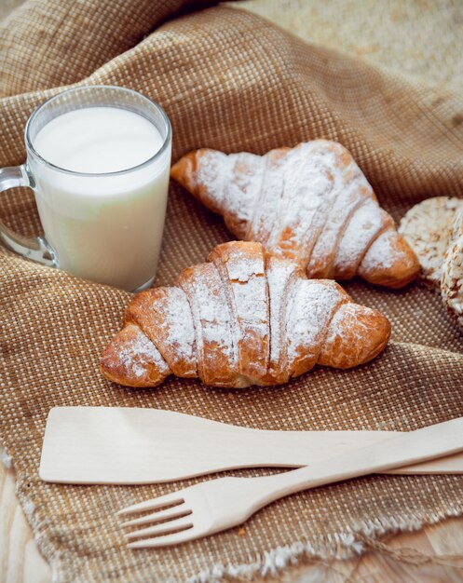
Q1. how wide would u say the milk in glass near (102, 194) is
A1. 72 millimeters

Q2. Could you tell me the width of the fork tine near (166, 539)?
A2. 5 millimeters

Q3. Tell me the distance from the viewpoint to the croissant near (242, 325).
A3. 567 millimeters

Q4. Not the length, the width: how wide is the croissant near (242, 325)?
A4. 75 millimeters

Q5. What's the overall length of the croissant near (242, 325)?
A5. 142 millimeters

Q6. What would a ruler say the fork tine near (166, 539) is, lengthwise?
A6. 35 millimeters

